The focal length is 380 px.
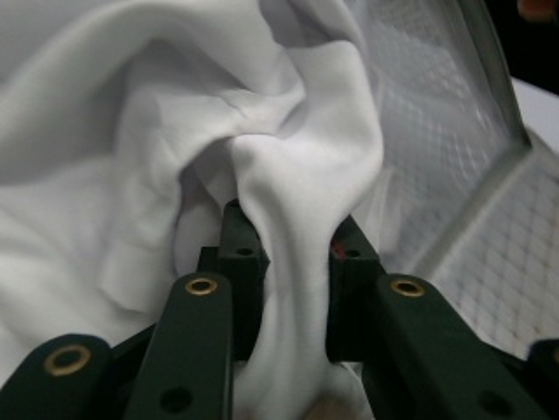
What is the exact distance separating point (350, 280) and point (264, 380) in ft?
0.09

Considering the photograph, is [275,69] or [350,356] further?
[275,69]

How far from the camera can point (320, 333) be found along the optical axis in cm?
7.8

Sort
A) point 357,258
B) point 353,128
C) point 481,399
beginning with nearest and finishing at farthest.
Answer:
point 481,399, point 357,258, point 353,128

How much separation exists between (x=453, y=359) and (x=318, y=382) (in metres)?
0.03

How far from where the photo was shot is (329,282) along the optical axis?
8.0 cm

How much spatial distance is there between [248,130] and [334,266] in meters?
0.04

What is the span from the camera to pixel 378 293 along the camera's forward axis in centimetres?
6.9

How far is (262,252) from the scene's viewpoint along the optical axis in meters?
0.08

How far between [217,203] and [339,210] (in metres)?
0.03

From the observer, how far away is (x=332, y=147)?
95mm

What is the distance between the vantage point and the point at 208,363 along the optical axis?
0.05 meters

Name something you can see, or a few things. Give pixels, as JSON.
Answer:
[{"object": "white cloth", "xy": [137, 175]}]

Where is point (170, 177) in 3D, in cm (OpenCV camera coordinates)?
(-2.8, -0.8, 9.3)

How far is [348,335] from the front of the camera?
79 mm

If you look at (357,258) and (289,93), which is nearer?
(357,258)

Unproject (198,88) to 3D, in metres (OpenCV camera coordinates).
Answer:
(-0.022, -0.032, 0.100)

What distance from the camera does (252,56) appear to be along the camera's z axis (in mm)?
96
